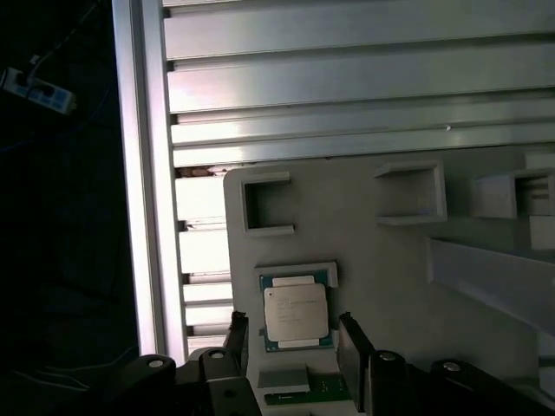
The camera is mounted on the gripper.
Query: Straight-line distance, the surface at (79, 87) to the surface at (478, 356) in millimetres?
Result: 1252 mm
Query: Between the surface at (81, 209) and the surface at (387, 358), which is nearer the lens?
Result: the surface at (387, 358)
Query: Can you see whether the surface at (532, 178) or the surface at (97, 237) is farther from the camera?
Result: the surface at (97, 237)
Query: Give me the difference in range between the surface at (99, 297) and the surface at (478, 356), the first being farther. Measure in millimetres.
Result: 854 mm
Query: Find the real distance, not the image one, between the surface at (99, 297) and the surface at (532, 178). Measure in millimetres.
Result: 1186 mm
